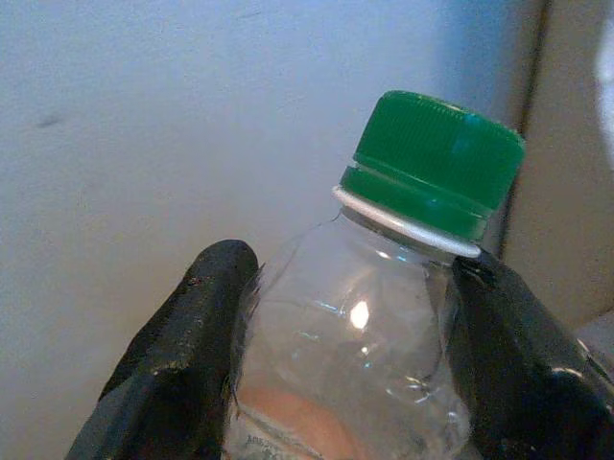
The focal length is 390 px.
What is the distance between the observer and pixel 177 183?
296 mm

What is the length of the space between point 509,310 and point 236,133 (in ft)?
0.855

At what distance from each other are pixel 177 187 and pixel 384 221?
0.837ft

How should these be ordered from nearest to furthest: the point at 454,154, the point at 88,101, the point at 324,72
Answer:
1. the point at 454,154
2. the point at 88,101
3. the point at 324,72

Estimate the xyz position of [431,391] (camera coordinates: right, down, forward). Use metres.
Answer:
(0.024, 0.032, 0.079)

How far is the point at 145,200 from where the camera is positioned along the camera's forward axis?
0.292 meters

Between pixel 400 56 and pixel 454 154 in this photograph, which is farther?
pixel 400 56

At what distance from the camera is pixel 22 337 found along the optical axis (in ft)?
1.008

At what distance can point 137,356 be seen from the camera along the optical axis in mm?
61

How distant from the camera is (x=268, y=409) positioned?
75 millimetres

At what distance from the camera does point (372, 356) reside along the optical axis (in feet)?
0.248

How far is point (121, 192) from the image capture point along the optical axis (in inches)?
11.10

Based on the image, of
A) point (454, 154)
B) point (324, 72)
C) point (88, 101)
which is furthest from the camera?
point (324, 72)

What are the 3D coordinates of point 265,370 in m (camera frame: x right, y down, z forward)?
(-0.009, 0.026, 0.075)

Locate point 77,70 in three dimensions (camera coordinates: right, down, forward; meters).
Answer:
(-0.140, -0.098, 0.235)

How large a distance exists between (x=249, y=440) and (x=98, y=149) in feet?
0.811

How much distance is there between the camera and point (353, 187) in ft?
0.240

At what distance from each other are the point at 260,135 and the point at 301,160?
43 millimetres

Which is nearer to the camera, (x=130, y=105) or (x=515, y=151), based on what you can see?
(x=515, y=151)

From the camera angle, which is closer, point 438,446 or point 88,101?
point 438,446

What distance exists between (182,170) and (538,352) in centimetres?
27.4

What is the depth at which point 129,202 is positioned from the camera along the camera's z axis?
28.8 cm
